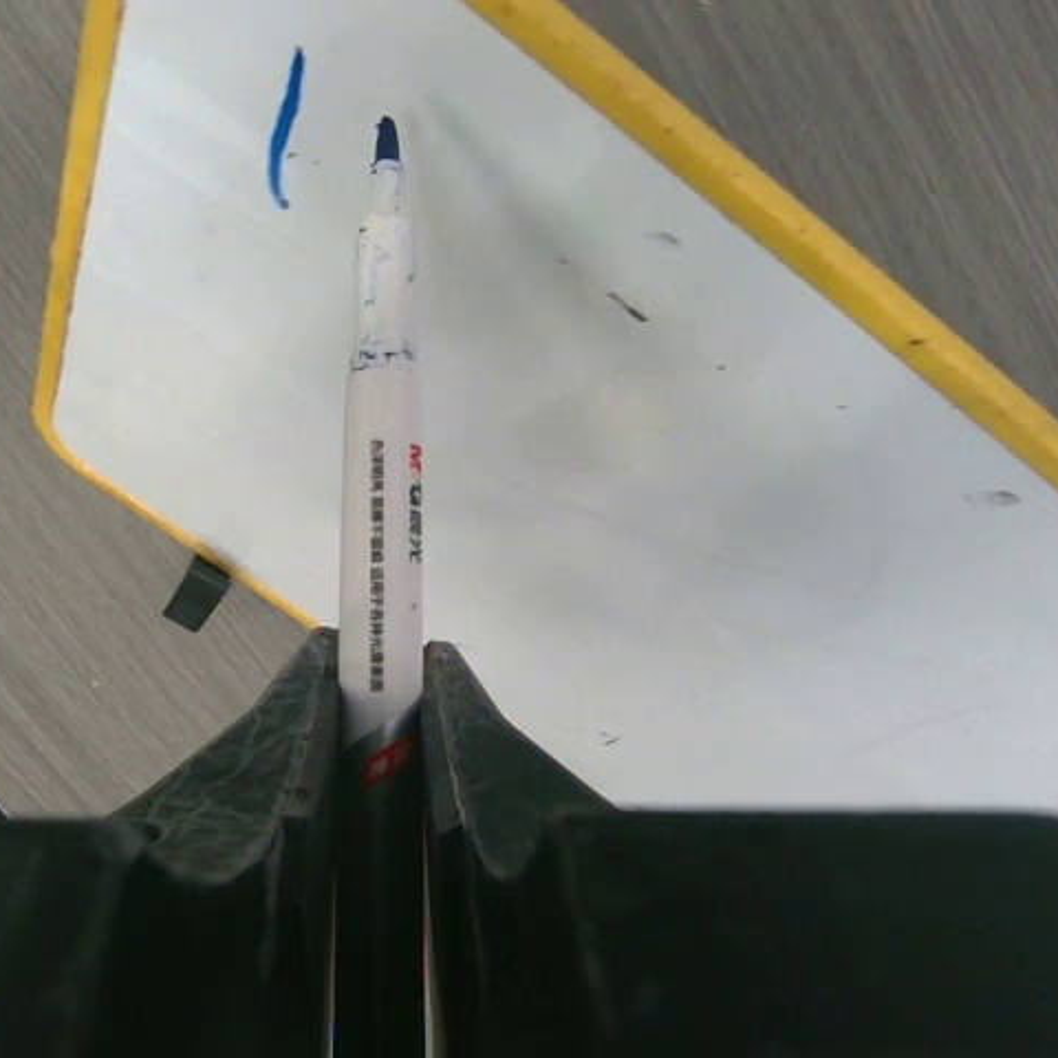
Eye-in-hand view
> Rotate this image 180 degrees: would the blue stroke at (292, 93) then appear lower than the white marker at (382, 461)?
Yes
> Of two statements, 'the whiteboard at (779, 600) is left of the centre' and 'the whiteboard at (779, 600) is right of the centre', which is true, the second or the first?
The second
